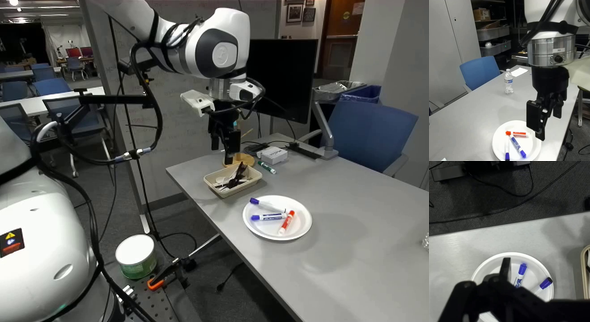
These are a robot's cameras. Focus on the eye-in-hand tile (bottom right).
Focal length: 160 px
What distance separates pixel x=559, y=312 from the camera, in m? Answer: Depth: 0.075 meters.
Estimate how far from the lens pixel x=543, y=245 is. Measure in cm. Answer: 42.9 centimeters.
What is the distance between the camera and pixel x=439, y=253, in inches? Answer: 17.6 inches, roughly.
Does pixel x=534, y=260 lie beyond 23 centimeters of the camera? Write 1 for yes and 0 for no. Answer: 1
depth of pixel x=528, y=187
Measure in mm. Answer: About 1114 millimeters from the camera.
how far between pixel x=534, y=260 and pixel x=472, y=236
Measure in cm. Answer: roughly 17.1 centimeters
